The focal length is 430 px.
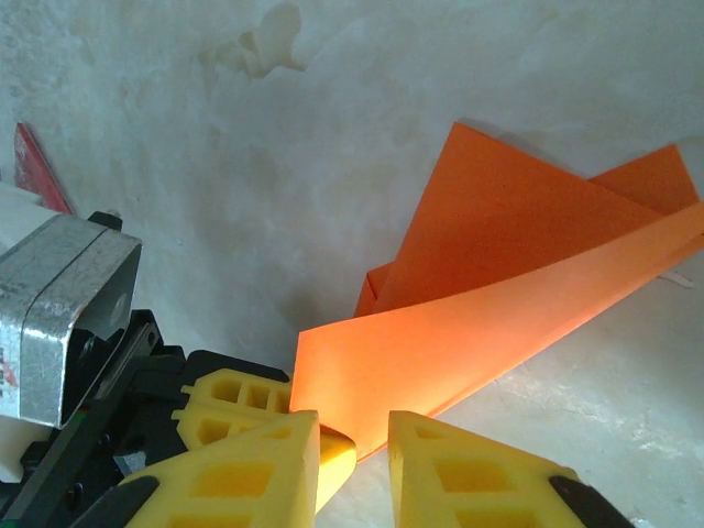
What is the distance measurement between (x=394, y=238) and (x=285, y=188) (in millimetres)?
61

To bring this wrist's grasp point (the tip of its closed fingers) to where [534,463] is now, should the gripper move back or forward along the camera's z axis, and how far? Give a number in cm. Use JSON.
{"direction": "back", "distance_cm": 2.6}

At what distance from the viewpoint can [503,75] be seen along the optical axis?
122 millimetres

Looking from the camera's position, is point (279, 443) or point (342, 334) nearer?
point (279, 443)

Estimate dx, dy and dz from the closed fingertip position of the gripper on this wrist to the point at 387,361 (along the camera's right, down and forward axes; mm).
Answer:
(10, -8, 33)

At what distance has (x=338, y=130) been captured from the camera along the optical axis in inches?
6.45

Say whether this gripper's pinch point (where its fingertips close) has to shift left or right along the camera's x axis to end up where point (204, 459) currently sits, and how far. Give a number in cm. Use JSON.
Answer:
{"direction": "left", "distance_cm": 2.5}

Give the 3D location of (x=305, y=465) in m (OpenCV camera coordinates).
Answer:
(-0.008, 0.032, 0.071)

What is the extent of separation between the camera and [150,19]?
243 mm

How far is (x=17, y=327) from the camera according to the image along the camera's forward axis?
96 millimetres

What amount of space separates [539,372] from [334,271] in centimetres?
8.5

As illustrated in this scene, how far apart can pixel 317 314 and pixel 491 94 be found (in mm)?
109

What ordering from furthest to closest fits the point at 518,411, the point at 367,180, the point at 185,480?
1. the point at 367,180
2. the point at 518,411
3. the point at 185,480

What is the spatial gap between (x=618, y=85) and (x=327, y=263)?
114mm

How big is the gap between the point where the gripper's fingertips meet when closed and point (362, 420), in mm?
57

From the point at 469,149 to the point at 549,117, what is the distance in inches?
0.92

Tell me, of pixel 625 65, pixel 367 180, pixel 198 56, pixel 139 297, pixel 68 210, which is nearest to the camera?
pixel 625 65

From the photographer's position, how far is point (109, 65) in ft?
0.939

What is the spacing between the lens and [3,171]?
0.519 metres

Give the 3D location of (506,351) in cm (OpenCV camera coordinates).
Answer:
(4.3, 2.3, 12.1)

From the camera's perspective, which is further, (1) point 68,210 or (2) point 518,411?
(1) point 68,210

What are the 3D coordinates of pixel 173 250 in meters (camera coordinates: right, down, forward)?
(-0.109, -0.011, 0.264)

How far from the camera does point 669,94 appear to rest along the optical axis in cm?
9.8

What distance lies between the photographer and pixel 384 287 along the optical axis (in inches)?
6.24

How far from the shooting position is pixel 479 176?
129 millimetres

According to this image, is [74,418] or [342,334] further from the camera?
[74,418]

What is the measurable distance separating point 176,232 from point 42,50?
25.5cm
